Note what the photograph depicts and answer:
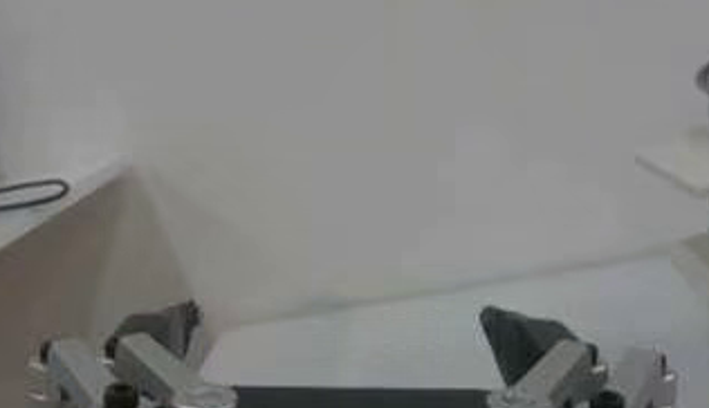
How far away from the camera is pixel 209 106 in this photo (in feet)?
2.491

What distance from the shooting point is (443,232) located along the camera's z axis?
757 mm

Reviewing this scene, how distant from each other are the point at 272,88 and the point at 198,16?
10.6 centimetres

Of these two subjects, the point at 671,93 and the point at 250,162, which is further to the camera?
the point at 250,162

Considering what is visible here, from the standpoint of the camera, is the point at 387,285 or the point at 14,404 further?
the point at 14,404

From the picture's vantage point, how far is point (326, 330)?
29.48 inches

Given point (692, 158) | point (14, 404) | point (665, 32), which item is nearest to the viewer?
point (692, 158)

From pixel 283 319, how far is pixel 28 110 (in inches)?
14.22

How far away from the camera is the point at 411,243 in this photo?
0.764 m

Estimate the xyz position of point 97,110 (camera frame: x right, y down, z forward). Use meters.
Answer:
(-0.277, -0.100, 0.776)

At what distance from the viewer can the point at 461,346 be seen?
65.8 centimetres

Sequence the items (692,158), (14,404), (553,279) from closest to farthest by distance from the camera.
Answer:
1. (692,158)
2. (553,279)
3. (14,404)

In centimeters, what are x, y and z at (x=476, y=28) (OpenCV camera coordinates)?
(11.7, -17.0, 70.6)

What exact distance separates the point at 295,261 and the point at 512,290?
0.223 m

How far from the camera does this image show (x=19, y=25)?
0.766 m

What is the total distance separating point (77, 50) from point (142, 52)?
2.93 inches

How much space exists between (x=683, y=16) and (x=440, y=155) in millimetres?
257

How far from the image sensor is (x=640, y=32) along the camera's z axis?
68.9cm

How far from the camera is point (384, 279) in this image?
0.777m

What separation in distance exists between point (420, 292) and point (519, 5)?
11.89 inches

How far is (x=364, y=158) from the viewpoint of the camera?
75.0cm

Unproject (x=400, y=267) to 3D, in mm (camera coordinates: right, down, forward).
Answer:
(46, 64, 772)

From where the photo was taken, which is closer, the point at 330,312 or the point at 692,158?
the point at 692,158
